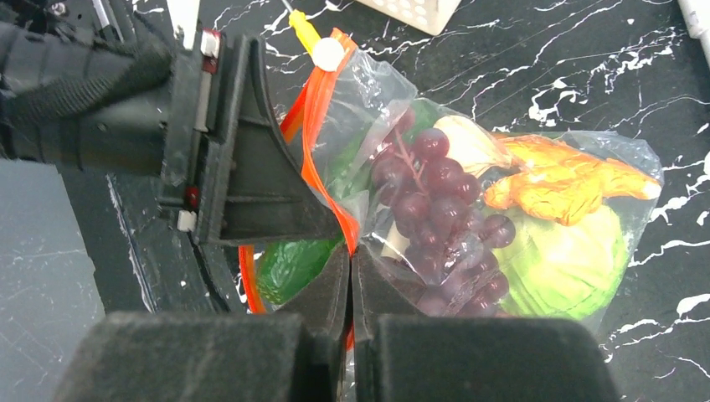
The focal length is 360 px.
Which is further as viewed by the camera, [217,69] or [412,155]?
[412,155]

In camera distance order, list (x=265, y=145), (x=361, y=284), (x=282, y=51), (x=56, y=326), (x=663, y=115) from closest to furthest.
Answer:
(x=361, y=284), (x=265, y=145), (x=663, y=115), (x=282, y=51), (x=56, y=326)

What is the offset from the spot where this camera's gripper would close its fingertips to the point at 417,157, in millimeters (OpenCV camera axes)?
(35, -44, 44)

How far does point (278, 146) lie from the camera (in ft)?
0.608

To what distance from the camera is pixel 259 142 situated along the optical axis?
181mm

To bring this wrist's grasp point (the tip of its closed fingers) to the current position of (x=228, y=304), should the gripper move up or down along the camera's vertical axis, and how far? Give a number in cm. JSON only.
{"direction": "down", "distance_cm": 7.9}

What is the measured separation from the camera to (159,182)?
161mm

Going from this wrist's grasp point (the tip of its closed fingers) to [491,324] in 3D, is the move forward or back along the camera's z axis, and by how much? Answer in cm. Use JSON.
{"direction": "back", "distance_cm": 11.5}

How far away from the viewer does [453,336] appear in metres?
0.033

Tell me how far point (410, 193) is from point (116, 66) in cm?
14.5

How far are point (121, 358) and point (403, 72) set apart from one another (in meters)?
0.336

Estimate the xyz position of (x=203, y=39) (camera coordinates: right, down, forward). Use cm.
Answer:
(-6.5, -7.0, 15.4)

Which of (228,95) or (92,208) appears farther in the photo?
(92,208)

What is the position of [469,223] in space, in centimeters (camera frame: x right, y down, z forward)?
(6.0, 1.0, 19.3)

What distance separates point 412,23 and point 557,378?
346 mm

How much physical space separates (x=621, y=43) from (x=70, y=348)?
1.981 ft

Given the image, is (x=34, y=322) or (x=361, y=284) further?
(x=34, y=322)

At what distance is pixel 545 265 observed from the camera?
18.8 cm

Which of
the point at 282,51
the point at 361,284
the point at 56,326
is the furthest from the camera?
the point at 56,326

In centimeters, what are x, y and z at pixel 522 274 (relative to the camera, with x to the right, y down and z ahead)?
(8.8, 3.7, 19.1)

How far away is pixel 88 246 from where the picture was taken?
39.2 centimetres

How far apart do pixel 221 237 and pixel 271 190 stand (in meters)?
0.036

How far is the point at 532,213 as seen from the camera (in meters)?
0.192

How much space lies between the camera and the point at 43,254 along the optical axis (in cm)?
40.5

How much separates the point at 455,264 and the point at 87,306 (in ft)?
1.308

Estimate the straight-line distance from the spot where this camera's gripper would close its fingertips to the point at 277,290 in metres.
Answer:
0.089

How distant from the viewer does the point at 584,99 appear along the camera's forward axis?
29.8 centimetres
